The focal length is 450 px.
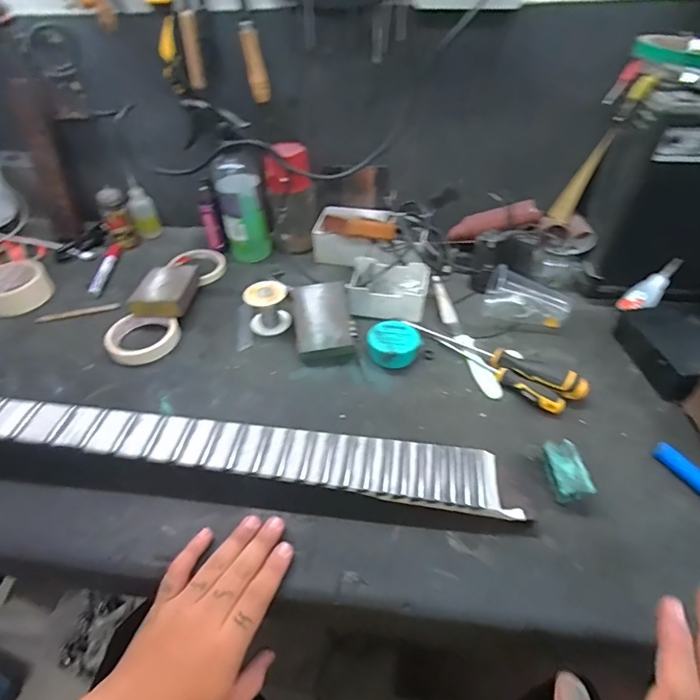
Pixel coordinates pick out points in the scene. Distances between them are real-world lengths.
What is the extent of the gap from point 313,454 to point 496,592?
202 millimetres

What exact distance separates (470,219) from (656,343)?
0.334 m

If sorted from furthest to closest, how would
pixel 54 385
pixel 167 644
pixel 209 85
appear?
1. pixel 209 85
2. pixel 54 385
3. pixel 167 644

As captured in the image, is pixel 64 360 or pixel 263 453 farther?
pixel 64 360

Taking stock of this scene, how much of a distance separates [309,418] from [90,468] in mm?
231

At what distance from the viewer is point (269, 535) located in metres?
0.411

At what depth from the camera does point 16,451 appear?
46.1 cm

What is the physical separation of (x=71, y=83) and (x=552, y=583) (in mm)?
880

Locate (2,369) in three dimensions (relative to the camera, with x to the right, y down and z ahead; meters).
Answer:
(-0.462, 0.026, 0.596)

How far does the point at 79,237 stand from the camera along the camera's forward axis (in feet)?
2.674

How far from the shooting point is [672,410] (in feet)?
1.672

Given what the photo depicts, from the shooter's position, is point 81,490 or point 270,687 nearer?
point 81,490

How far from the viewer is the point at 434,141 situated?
706 mm

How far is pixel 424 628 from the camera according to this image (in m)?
0.930

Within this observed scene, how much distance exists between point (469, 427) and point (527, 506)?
0.106 m

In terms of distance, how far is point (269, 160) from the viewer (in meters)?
0.674

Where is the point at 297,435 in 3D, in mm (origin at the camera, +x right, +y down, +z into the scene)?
(-54, 89, 462)

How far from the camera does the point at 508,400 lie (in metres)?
0.526

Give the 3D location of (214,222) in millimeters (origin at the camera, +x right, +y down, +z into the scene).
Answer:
(-224, -211, 737)

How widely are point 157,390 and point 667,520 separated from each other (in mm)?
565

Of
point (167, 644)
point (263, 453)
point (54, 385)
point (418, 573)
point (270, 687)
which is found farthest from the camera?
point (270, 687)

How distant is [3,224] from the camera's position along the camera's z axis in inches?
30.17

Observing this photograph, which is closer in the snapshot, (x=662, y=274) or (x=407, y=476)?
(x=407, y=476)
